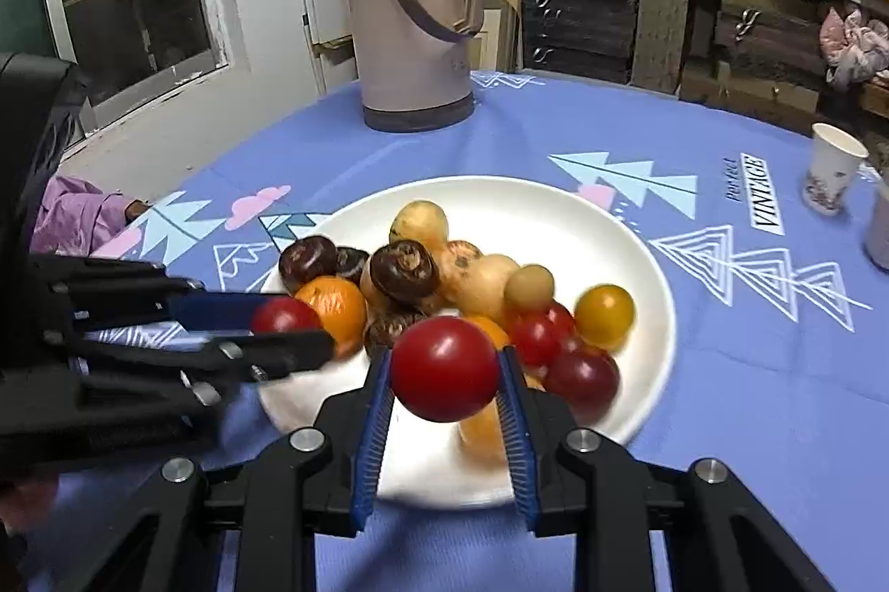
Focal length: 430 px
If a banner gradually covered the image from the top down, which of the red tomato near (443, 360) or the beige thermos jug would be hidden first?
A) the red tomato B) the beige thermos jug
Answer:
B)
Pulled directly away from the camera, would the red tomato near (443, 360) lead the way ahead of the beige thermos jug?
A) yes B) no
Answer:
B)
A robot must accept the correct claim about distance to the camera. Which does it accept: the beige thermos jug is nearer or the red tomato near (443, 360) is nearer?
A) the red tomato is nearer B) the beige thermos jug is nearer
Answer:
A)
